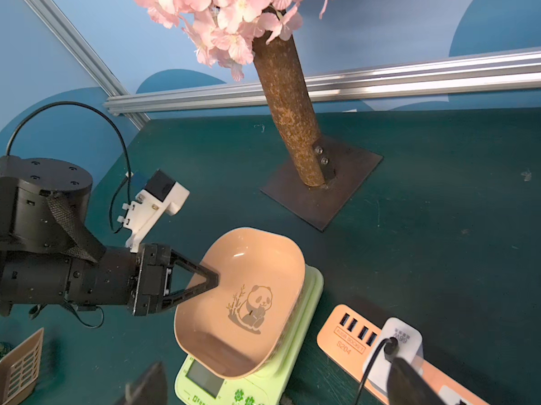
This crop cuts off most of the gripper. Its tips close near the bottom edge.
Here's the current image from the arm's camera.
What about the white charger at <410, 347>, within 100 mm of the jaw tips?
No.
